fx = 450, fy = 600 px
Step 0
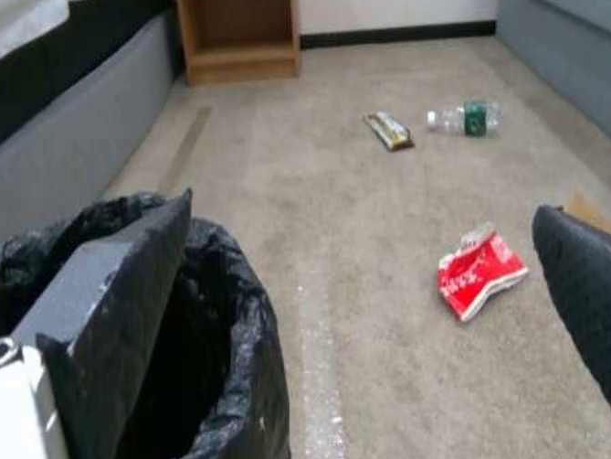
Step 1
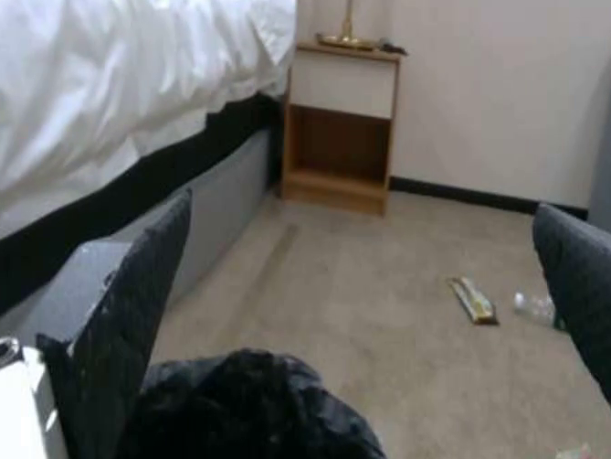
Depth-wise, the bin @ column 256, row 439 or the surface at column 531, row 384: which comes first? The bin @ column 256, row 439 and the surface at column 531, row 384 differ in depth, and the closer of them is the bin @ column 256, row 439.
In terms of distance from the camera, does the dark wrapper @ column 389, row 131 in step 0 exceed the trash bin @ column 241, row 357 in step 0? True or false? True
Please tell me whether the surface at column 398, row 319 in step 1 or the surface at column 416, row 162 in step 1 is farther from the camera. Between the surface at column 398, row 319 in step 1 and the surface at column 416, row 162 in step 1, the object deeper in the scene is the surface at column 416, row 162 in step 1.
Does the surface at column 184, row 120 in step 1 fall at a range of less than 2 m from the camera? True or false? True
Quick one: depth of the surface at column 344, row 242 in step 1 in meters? The image puts the surface at column 344, row 242 in step 1 at a depth of 1.424 m.
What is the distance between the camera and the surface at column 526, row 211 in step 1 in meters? The surface at column 526, row 211 in step 1 sits 1.837 m from the camera.
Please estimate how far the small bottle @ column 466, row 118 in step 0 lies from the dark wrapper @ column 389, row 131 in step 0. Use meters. The small bottle @ column 466, row 118 in step 0 and the dark wrapper @ column 389, row 131 in step 0 sit about 0.195 m from each other.
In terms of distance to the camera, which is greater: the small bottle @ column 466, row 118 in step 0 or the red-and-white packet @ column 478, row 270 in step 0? Between the small bottle @ column 466, row 118 in step 0 and the red-and-white packet @ column 478, row 270 in step 0, the more distant from the lens is the small bottle.
